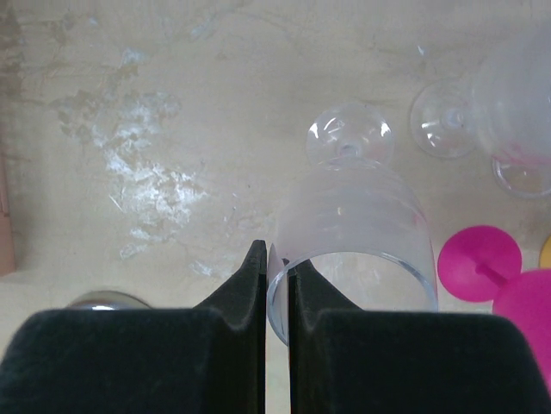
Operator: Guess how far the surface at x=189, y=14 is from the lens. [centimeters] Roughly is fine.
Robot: It's 30 centimeters away.
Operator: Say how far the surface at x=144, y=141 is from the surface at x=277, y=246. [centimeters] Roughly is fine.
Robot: They're about 25 centimeters apart.
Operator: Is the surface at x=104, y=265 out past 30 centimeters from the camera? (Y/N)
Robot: Y
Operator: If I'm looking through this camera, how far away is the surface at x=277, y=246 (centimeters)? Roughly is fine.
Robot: Close to 13 centimeters.
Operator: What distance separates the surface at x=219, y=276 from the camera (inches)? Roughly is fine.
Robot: The camera is 13 inches from the surface at x=219, y=276.
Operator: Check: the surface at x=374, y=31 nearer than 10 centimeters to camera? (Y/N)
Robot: N
